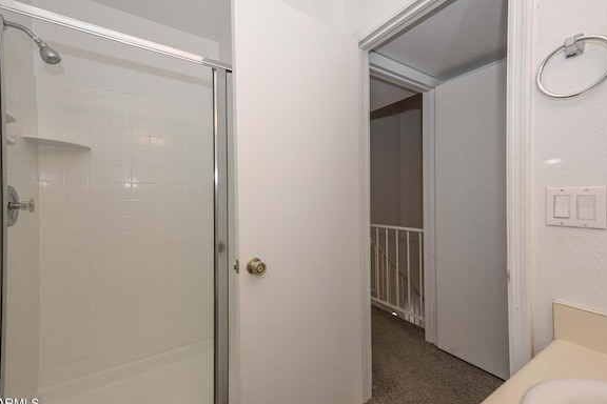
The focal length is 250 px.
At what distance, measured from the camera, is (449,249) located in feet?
6.22

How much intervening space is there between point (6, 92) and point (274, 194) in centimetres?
127

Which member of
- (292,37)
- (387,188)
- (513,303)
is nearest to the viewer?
(513,303)

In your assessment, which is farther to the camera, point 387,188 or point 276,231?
point 387,188

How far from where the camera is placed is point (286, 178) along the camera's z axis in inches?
40.5

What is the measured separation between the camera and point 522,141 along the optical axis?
0.78 meters

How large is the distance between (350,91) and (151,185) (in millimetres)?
1420

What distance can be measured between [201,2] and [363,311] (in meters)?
2.03

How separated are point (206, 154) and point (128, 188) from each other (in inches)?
21.7

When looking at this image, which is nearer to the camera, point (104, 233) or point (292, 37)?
point (292, 37)

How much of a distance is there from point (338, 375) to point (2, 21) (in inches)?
83.8

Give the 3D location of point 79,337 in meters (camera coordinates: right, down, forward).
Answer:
(-1.34, 0.81, 1.47)

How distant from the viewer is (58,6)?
1.35 m

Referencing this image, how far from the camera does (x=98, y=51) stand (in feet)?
4.84

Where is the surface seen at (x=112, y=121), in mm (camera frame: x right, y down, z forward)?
(-1211, -511, 1542)

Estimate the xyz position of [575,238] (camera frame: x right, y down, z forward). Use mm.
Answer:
(749, 99, 700)

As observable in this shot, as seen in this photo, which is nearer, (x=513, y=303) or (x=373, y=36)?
(x=513, y=303)

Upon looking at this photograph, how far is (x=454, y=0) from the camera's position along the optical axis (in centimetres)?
109

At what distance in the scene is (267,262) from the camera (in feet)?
3.22

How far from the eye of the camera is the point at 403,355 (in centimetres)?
190

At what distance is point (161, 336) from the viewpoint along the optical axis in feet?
5.59

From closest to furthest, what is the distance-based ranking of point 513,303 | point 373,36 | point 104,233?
point 513,303 → point 373,36 → point 104,233

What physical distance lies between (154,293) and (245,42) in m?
1.66
